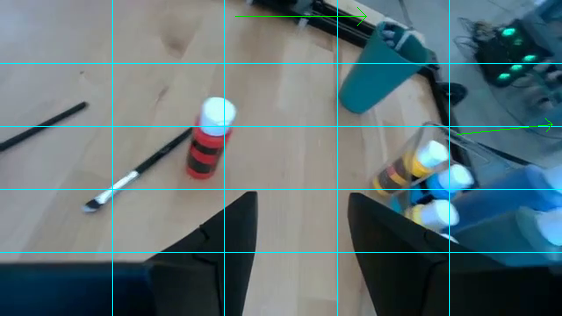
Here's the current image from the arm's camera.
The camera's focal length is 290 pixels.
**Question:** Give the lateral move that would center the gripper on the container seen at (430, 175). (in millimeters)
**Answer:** 168 right

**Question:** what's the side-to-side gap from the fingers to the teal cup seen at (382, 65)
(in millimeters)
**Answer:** 126 right

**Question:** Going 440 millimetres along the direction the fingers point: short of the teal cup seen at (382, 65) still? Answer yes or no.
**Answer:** No.

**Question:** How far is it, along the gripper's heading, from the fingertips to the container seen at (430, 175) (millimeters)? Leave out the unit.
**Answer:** 211

